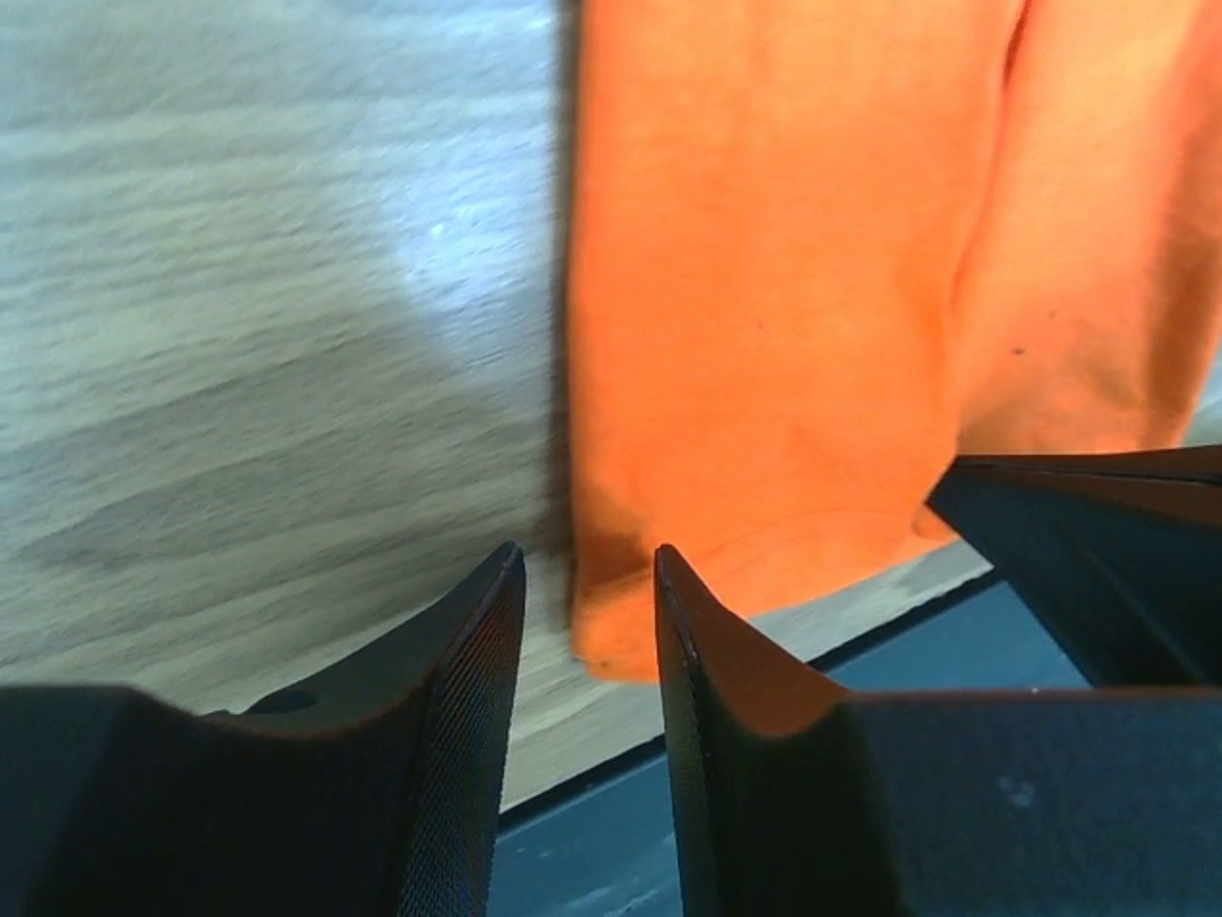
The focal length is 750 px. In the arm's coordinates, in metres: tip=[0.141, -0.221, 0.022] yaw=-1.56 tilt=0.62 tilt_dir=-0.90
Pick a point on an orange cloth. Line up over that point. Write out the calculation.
Orange cloth: at (888, 237)
Going straight down, the gripper lands at: (568, 544)
Offset right in the image ≈ 0.078 m
Offset up in the image ≈ 0.054 m
Image right, in the arm's axes = (cos(yaw), sin(yaw)) = (cos(-1.56), sin(-1.56)) = (0.011, -1.000)
Image up, in the arm's axes = (-sin(yaw), cos(yaw)) = (1.000, 0.011)
Move = offset right × image right + offset up × image up = 0.078 × (0.011, -1.000) + 0.054 × (1.000, 0.011) = (0.055, -0.077) m
Goal = tip + move = (0.141, -0.221) + (0.055, -0.077) = (0.196, -0.298) m
Distance to move = √(0.055² + (-0.077)²) = 0.095 m
Lined up to begin with (within 0.02 m)? 0.095 ≥ 0.02, so no
